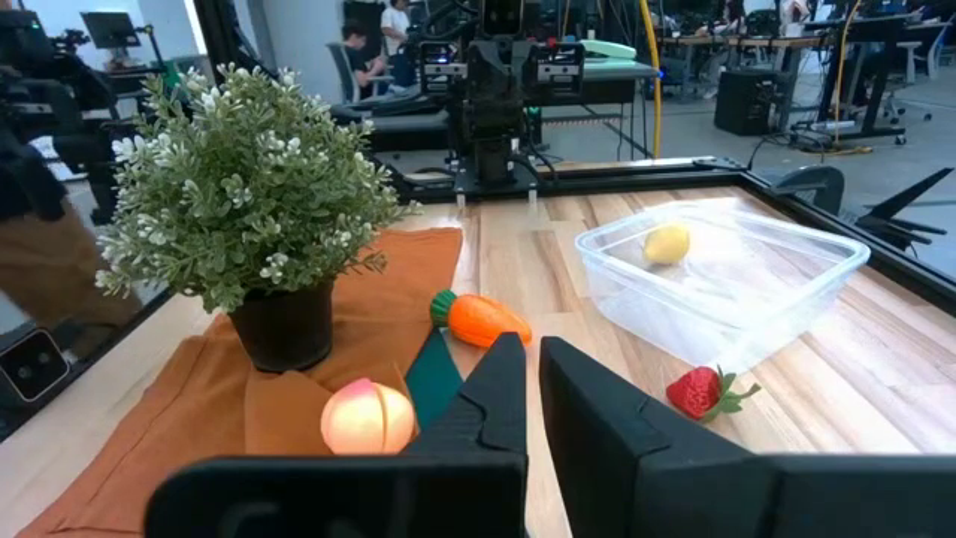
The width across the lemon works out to 4.7cm.
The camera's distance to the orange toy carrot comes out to 38.8cm.
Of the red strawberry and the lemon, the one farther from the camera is the lemon.
